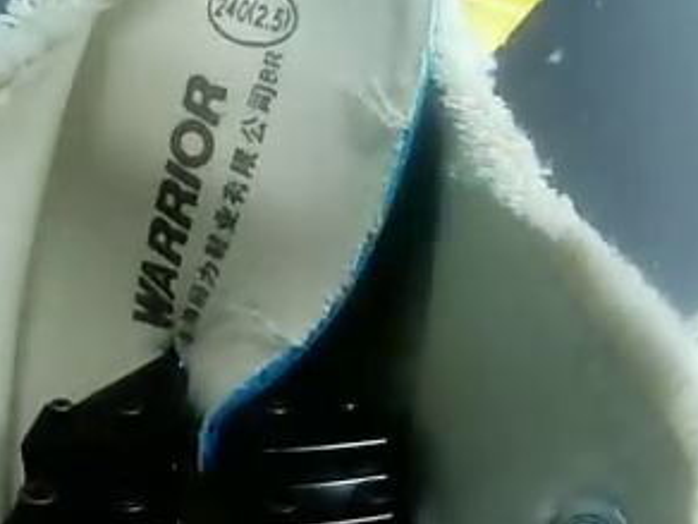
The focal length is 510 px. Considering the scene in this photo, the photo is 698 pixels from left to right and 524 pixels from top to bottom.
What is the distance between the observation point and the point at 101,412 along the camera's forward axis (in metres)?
0.074

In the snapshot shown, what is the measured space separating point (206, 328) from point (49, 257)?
1.33 inches

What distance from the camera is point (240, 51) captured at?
0.087 metres

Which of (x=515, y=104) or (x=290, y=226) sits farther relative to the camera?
(x=515, y=104)

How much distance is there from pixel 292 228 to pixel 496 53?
0.286 ft

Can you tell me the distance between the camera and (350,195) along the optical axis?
0.300ft

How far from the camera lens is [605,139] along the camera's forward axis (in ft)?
0.481

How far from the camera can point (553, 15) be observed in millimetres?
141

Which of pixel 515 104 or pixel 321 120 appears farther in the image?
pixel 515 104

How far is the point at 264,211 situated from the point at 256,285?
14 millimetres

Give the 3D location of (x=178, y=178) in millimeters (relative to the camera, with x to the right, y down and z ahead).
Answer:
(-32, -15, 89)

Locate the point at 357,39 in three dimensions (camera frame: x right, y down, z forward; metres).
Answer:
(0.003, -0.041, 0.089)

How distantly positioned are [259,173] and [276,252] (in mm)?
15

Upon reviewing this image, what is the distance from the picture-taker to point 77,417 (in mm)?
71

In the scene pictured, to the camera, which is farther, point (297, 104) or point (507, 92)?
point (507, 92)

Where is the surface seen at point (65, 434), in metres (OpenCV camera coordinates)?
(-0.041, 0.029, 0.067)

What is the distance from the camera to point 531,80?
13.9 centimetres

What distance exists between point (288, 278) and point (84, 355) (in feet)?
0.142

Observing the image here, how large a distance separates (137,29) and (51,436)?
0.074 m

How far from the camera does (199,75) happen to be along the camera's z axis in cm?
8.7

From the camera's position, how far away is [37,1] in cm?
6.4
